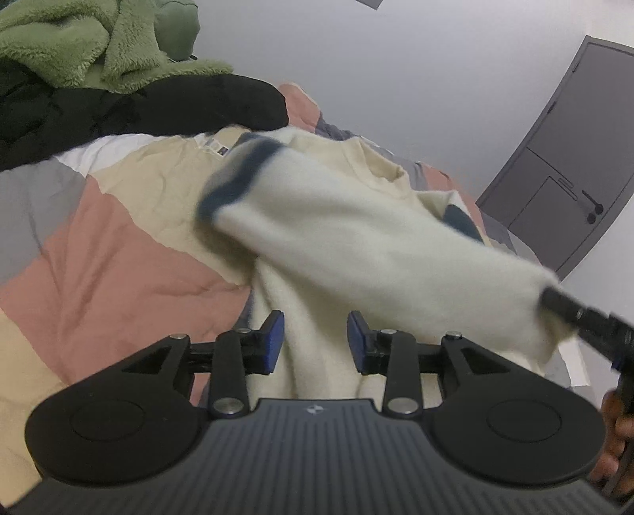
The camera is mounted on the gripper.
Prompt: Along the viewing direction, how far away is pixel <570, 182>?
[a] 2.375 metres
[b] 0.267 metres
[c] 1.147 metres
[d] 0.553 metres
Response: c

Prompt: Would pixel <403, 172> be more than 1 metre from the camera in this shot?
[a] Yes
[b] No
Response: b

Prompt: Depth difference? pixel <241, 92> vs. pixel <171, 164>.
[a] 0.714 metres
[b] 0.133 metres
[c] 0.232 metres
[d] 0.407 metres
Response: b

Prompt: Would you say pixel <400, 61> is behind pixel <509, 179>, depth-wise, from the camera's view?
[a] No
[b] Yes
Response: a

